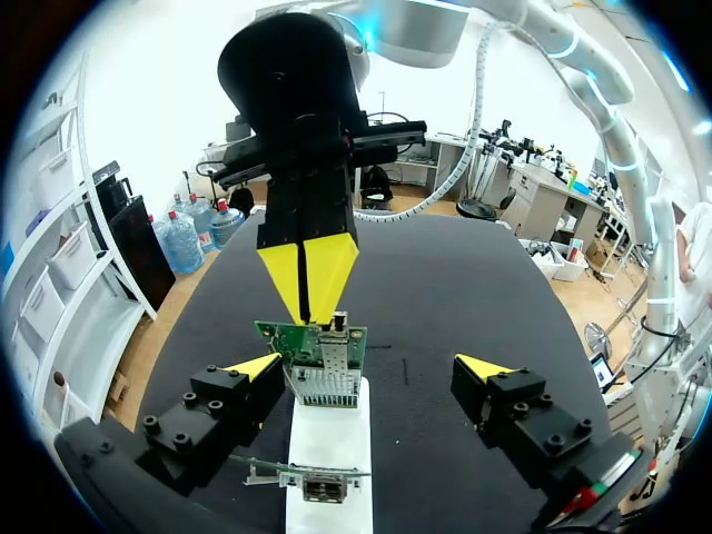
- Would you say the point at x=352, y=294 or the point at x=500, y=228 is farther from the camera?
- The point at x=500, y=228
- Estimate the depth separation of the point at x=418, y=76 relative to the point at x=504, y=136.
- 0.321 m
- What's the camera's distance to the point at x=227, y=305?
- 0.311 m
- What's the distance from my viewpoint to the point at x=505, y=316?
- 0.326 m
- Depth reading at the point at x=190, y=225?
- 1.303 m
- Quick check: how far is the point at x=352, y=294 from the point at x=505, y=316?
- 0.250 m
- Determine the distance from the point at x=418, y=76 to the point at x=190, y=225.
- 2.685 m
- How far would I have to move to get from the point at x=504, y=136 to the point at x=227, y=305 in a straight line?
- 2.301 m
